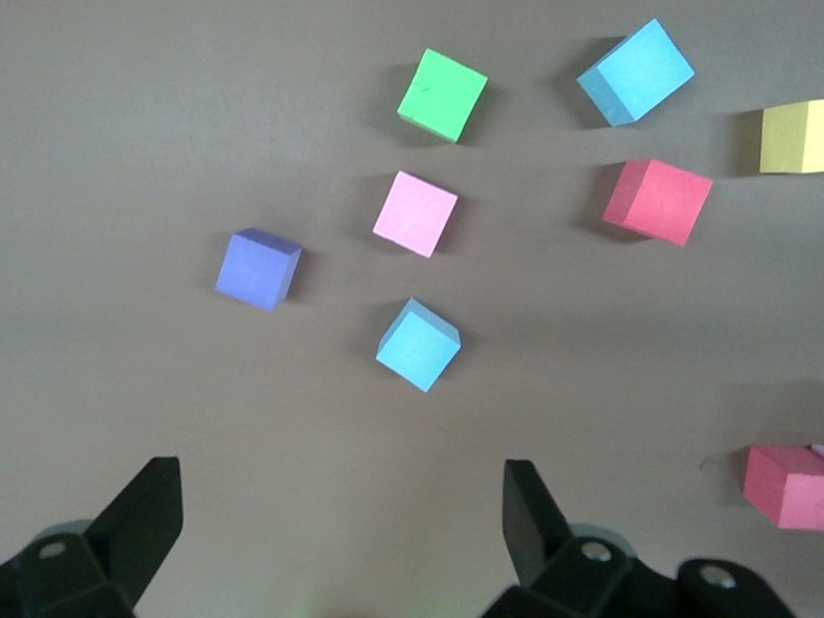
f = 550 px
After a quarter turn clockwise of the image, which of the green cube at column 445, row 88 or the pink cube at column 659, row 197 lies closer to the left edge?
Options: the green cube | the pink cube
-> the pink cube
Trading the positions of the green cube at column 445, row 88 and the pink cube at column 659, row 197, which of them, the green cube at column 445, row 88 or the pink cube at column 659, row 197, moves to the left?
Options: the pink cube | the green cube
-> the pink cube
If y coordinates were measured upward from the bottom edge of the photo, which of the green cube at column 445, row 88 or the pink cube at column 659, row 197 would have the larger y?
Options: the pink cube | the green cube
-> the green cube
For someone facing the lens head-on, which arm, right or left, would have to reach across their body to touch the pink cube at column 659, row 197?
Options: left | right
-> right
